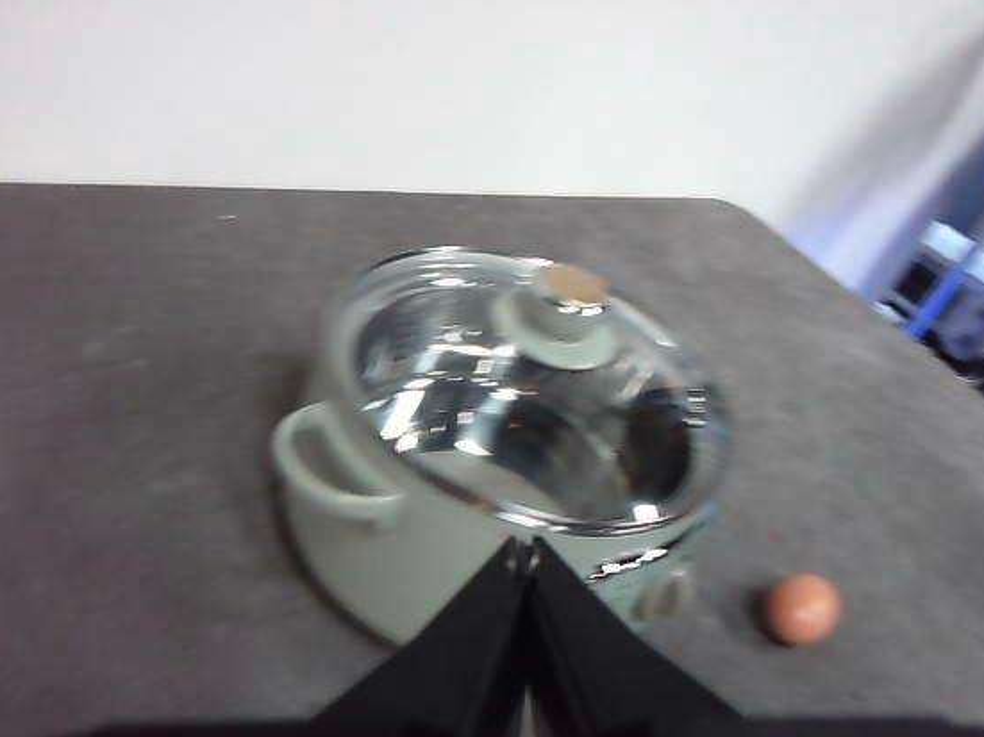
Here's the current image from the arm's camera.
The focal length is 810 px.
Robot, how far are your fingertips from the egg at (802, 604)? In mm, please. approx 444 mm
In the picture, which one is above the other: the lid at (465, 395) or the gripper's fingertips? the lid at (465, 395)
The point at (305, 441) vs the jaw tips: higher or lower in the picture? higher
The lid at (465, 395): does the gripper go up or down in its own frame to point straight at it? down
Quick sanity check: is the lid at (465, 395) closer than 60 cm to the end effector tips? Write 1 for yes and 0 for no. 1
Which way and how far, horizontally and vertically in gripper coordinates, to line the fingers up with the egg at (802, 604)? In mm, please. right: 180 mm and down: 235 mm
